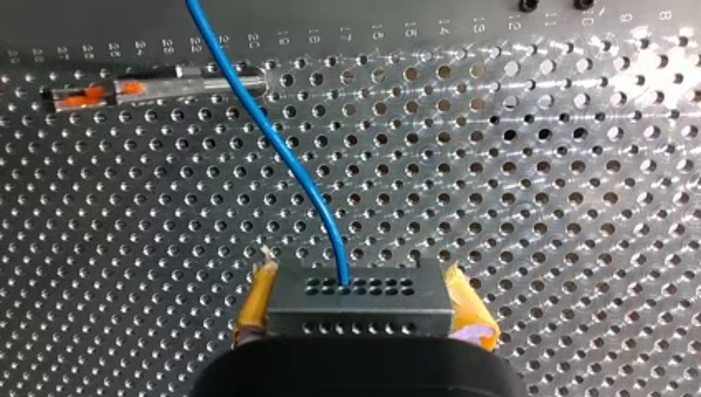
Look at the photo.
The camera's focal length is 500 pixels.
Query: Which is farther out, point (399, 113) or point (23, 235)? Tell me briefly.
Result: Point (23, 235), by depth.
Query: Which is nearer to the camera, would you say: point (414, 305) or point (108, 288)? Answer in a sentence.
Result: That would be point (414, 305).
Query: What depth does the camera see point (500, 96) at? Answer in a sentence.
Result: That's 30.2 cm.
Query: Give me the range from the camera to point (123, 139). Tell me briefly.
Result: About 35.6 cm.
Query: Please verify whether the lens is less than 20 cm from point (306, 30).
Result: No
